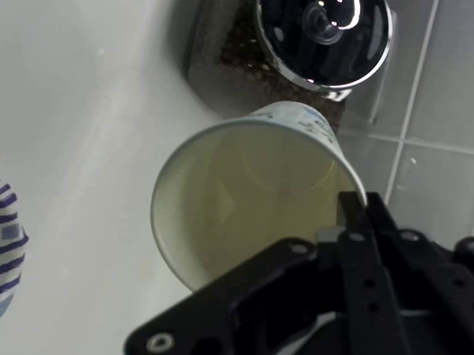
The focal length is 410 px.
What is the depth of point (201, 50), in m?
0.389
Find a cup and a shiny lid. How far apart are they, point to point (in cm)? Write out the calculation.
Cup: at (252, 179), depth: about 21.7 cm
Shiny lid: at (322, 10), depth: about 36.0 cm
Gap in the image plane: about 15.1 cm
Depth gap = 36.0 - 21.7 = 14.3 cm
Total distance = sqrt(gap in the image plane^2 + depth gap^2) = sqrt(15.1^2 + 14.3^2) = 20.8 cm
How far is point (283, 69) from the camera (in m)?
0.354
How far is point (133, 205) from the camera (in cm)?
40.2
